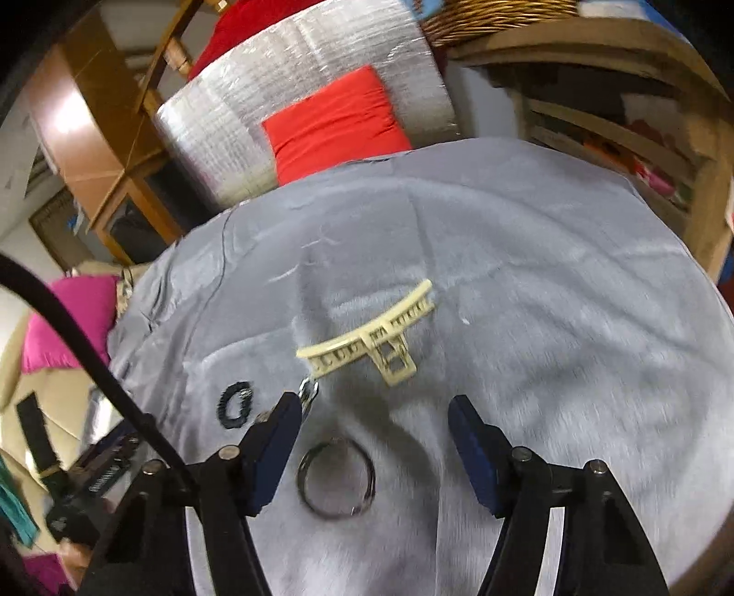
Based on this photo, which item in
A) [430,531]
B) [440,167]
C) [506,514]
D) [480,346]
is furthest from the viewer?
[440,167]

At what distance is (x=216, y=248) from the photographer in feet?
1.920

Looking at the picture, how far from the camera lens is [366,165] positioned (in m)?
0.605

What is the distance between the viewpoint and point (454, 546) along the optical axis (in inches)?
4.31

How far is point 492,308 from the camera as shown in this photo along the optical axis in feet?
0.728

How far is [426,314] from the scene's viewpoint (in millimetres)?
247

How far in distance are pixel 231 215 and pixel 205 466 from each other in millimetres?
715

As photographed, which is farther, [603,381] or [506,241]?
[506,241]

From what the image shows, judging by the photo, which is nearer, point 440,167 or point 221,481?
point 221,481

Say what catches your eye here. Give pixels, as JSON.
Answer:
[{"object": "dark bangle", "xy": [336, 478]}]

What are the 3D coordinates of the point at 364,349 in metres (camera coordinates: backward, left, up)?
(-0.223, 0.007, -0.021)

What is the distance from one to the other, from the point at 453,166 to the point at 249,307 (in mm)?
403

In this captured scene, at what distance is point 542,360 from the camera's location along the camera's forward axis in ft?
0.565

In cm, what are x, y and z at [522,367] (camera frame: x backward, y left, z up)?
(-17.7, -10.5, -3.2)

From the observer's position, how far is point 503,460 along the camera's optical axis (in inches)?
2.76

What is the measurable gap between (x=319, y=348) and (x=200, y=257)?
1.888 ft

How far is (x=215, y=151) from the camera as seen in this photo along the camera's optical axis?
79.9 cm

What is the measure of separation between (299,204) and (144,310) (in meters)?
0.528
